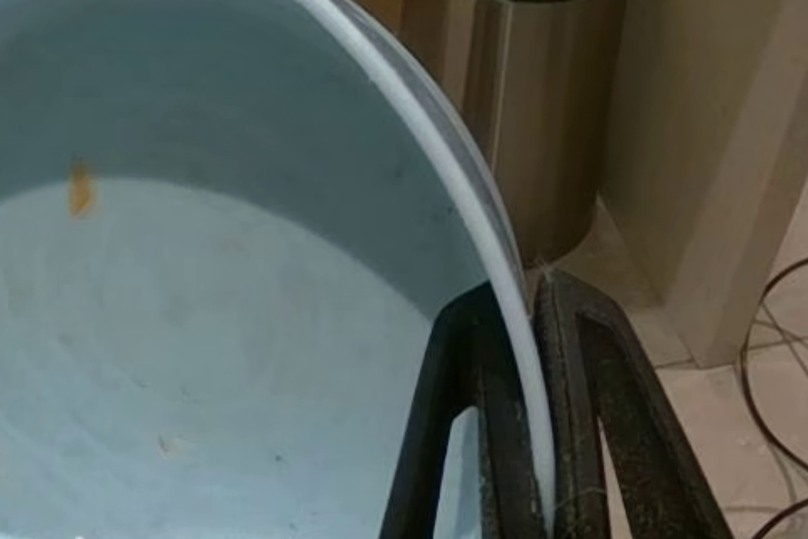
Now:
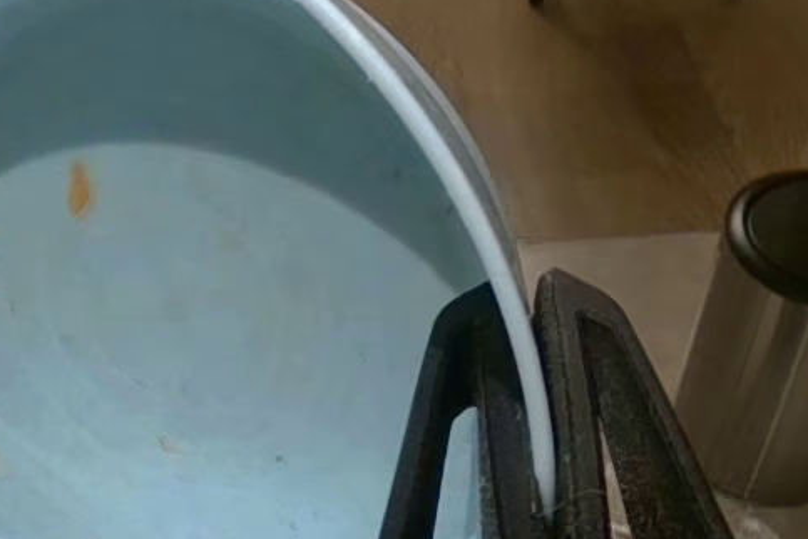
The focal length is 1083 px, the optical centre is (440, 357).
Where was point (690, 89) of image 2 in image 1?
out of view
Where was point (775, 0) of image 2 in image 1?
out of view
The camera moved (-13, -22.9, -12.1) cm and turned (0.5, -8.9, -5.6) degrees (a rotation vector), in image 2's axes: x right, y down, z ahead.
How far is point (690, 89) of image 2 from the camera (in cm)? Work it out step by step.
Match in image 1: out of view, so can't triangulate
Depth ≈ 178.7 cm
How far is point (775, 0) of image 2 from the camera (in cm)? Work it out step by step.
Match in image 1: out of view, so can't triangulate
Depth ≈ 198.1 cm
